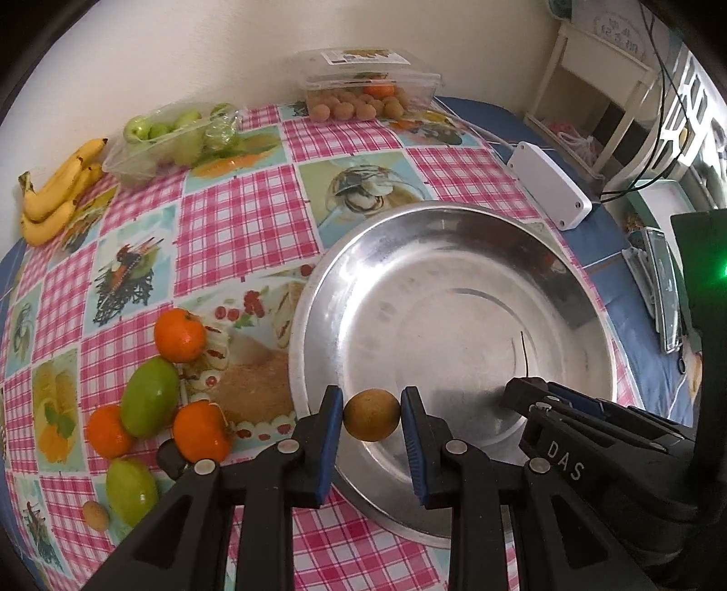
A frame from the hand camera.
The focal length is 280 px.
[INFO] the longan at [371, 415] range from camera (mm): 115
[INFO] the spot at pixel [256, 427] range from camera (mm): 151
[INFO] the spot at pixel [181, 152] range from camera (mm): 215
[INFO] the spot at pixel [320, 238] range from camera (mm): 209
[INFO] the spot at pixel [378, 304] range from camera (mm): 188
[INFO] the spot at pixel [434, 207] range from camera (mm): 189
